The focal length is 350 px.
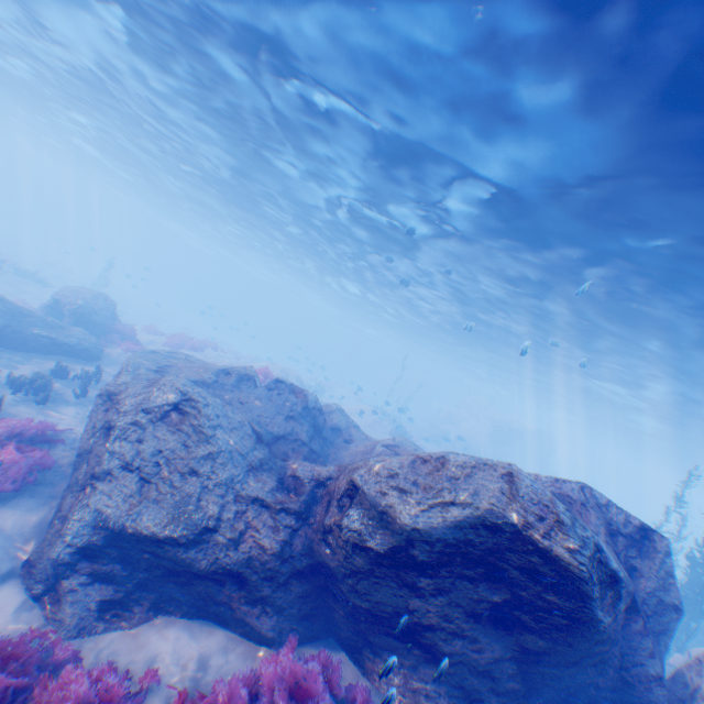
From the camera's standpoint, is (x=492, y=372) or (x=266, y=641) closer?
(x=266, y=641)

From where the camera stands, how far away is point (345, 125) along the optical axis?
11.9 m

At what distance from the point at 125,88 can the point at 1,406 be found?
16654mm

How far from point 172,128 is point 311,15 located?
14.8 m

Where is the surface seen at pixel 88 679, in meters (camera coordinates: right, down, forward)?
(-3.22, 4.00, 4.30)

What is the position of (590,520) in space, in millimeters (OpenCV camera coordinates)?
(4271, 3028, 6312)

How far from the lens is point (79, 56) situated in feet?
54.9

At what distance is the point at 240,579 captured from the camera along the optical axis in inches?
240

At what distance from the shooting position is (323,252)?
28766 mm

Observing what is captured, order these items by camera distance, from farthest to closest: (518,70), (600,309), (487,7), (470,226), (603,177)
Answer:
(600,309) → (470,226) → (603,177) → (518,70) → (487,7)

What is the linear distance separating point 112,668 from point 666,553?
9388mm

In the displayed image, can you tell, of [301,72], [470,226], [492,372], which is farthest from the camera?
[492,372]

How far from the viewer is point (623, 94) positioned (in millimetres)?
6852

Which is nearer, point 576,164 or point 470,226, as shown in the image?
point 576,164

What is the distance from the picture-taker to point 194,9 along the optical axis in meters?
10.2

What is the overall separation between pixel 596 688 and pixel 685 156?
33.1 feet

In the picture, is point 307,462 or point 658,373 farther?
point 658,373

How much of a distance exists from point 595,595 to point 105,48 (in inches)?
919

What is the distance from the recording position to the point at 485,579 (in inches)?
205

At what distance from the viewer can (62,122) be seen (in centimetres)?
3027

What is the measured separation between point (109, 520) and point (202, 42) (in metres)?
14.1

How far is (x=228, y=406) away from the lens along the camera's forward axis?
8.23 metres

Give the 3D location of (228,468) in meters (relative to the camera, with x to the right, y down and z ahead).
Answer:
(-2.47, 2.31, 7.02)
